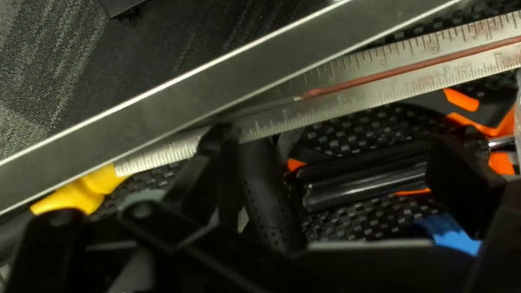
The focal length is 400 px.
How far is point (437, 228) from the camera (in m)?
0.195
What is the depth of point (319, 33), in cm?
12.9
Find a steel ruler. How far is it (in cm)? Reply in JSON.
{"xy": [400, 70], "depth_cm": 17.6}
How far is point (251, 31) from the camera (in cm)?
91.0
